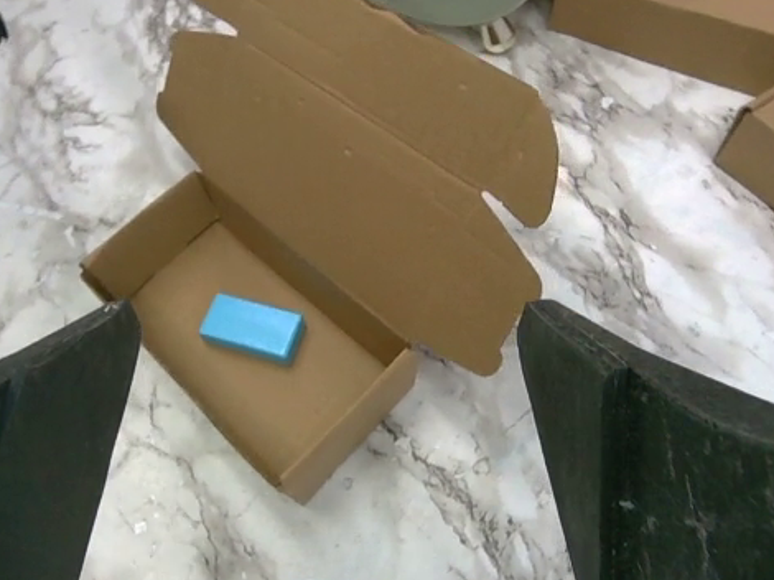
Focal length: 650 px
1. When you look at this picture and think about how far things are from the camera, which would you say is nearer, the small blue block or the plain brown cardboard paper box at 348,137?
plain brown cardboard paper box
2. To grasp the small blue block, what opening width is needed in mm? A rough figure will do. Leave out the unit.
29
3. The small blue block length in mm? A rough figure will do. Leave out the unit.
59
